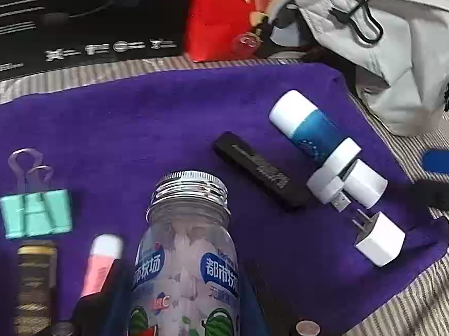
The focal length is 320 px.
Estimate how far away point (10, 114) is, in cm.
19.4
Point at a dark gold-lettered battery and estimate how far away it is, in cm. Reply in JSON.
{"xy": [36, 289], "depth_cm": 15.7}
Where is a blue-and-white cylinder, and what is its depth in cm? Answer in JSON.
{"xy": [314, 138], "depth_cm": 23.3}
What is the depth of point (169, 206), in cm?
11.1
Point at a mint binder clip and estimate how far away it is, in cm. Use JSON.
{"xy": [36, 214], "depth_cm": 17.8}
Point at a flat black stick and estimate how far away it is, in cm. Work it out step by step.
Pixel: (260, 176)
Endpoints: (216, 138), (307, 206)
Apparent size = sqrt((307 - 216)**2 + (206 - 138)**2) = 114 px
Real size ~ 8.2 cm
Distance = focal length * real size / apparent size = 320 * 8.2 / 114 = 23.0 cm
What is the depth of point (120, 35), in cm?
26.9
